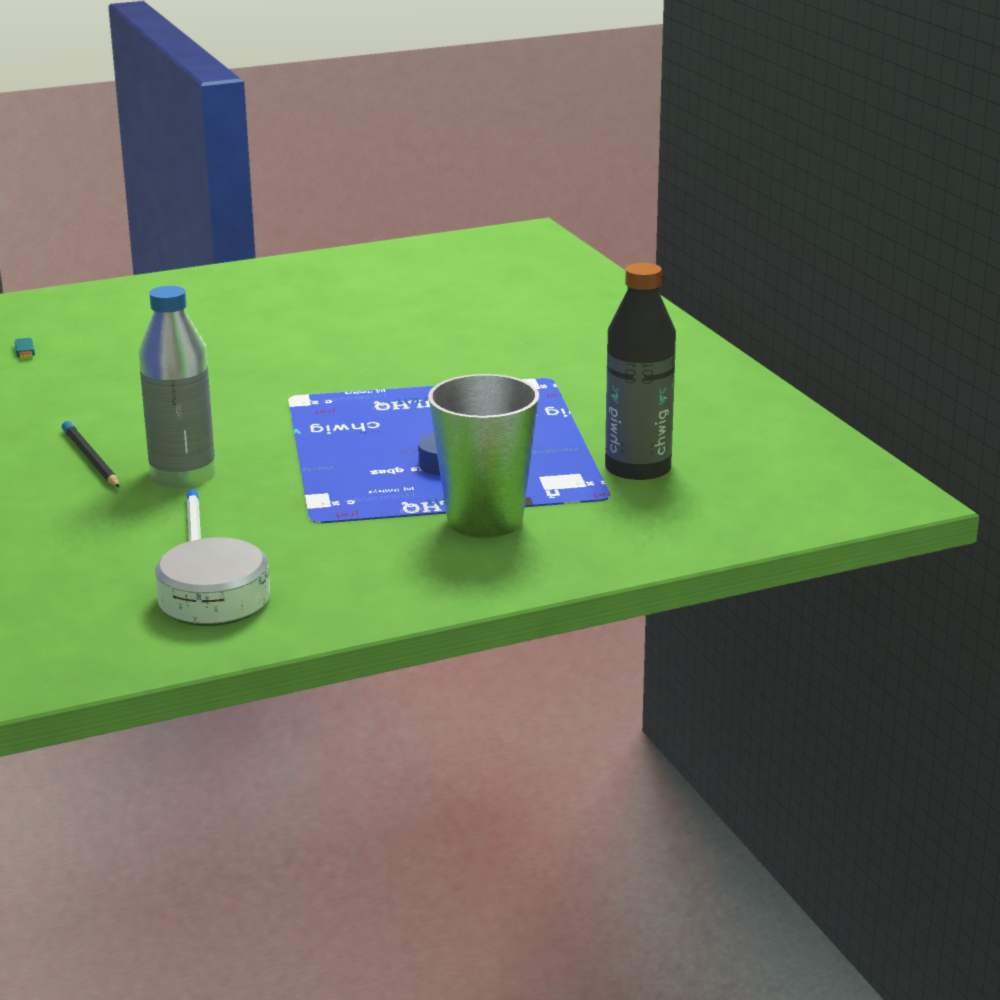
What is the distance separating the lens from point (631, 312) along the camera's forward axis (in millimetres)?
1639

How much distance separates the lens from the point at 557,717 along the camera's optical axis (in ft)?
9.130

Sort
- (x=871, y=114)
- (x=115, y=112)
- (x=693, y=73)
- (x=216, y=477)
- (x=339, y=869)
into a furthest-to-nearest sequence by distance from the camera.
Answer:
(x=115, y=112) > (x=339, y=869) > (x=693, y=73) > (x=871, y=114) > (x=216, y=477)

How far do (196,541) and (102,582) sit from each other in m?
0.084

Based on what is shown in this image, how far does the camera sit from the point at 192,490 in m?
1.658

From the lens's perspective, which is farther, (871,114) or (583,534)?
(871,114)

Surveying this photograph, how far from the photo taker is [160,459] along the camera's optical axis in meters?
1.677

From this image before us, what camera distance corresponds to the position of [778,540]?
1589mm

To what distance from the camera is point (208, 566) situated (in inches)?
58.31

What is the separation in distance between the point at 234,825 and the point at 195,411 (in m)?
1.026

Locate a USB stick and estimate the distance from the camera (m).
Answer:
(24,348), 1.958 m

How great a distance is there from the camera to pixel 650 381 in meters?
1.654

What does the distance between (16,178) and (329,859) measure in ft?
10.338

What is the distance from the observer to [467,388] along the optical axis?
161.0 cm

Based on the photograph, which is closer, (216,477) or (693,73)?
(216,477)

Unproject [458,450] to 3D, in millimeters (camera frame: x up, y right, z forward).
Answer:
(39, -33, 1555)

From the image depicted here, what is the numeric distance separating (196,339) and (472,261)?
617 millimetres

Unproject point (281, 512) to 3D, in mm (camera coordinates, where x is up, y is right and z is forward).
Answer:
(-10, -182, 1641)
